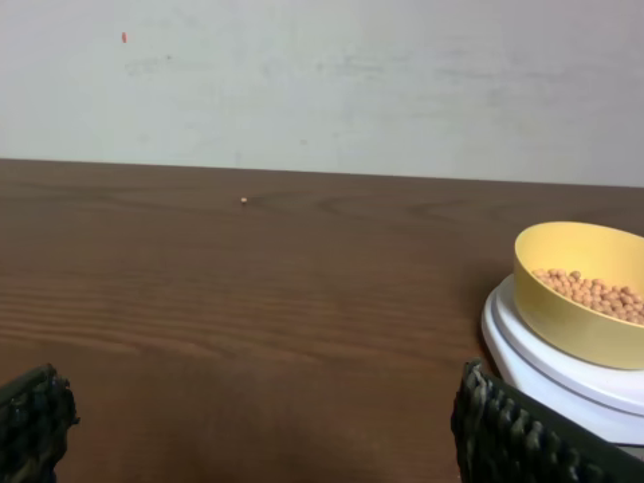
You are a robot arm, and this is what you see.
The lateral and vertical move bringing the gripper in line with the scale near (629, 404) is 21 centimetres to the right and 13 centimetres down.
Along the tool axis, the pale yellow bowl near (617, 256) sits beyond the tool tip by 21 centimetres.
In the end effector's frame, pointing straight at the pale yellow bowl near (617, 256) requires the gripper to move down.
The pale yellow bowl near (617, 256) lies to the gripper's right.
